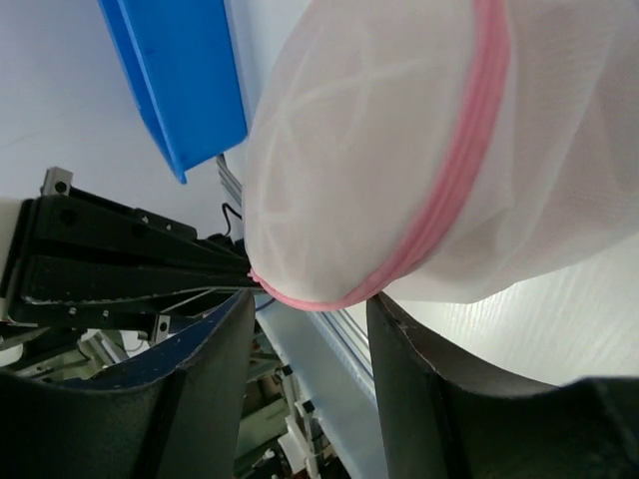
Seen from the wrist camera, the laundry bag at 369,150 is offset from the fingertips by 0.021 metres right.
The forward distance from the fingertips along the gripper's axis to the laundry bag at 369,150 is 0.027 metres.
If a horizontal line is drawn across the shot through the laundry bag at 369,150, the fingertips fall below it.
